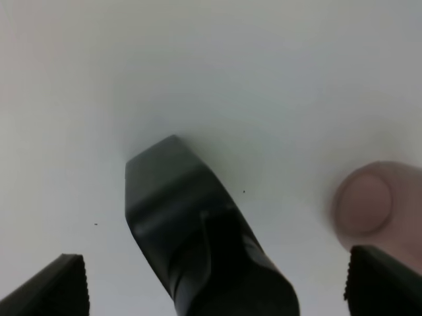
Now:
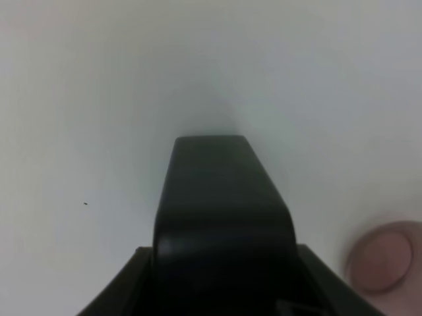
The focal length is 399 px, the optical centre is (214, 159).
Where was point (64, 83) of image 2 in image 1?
[70, 142]
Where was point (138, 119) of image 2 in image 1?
[133, 153]
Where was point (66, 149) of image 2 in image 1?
[85, 191]
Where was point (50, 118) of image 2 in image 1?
[67, 171]
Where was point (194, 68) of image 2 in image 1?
[165, 101]
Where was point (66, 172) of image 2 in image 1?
[91, 209]
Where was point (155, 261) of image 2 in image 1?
on the gripper
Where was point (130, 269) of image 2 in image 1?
on the gripper
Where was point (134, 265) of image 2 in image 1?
on the gripper
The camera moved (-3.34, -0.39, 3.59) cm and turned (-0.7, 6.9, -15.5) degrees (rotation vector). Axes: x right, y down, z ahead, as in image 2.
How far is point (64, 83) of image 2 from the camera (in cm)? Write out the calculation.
In image 1: (70, 142)
Lens distortion: small
With the camera's turn undone = (70, 142) rotated by (0.7, -6.9, 15.5) degrees = (25, 90)
Parallax in x = 25 − 64 = -39 px
Pixels from centre = 25 − 214 = -189 px
Depth = (focal length × move right − pixels from centre × move ahead) / parallax = (399 × (-3.34) − (-189) × 3.59) / (-39) = (-1332.66 − (-678.51)) / (-39) = -654.15 / (-39) = 16.8 cm
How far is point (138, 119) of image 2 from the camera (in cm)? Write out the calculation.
In image 1: (133, 153)
Lens distortion: small
With the camera's turn undone = (133, 153) rotated by (0.7, -6.9, 15.5) degrees = (87, 119)
Parallax in x = 87 − 138 = -51 px
Pixels from centre = 87 − 214 = -127 px
Depth = (focal length × move right − pixels from centre × move ahead) / parallax = (399 × (-3.34) − (-127) × 3.59) / (-51) = (-1332.66 − (-455.93)) / (-51) = -876.73 / (-51) = 17.2 cm
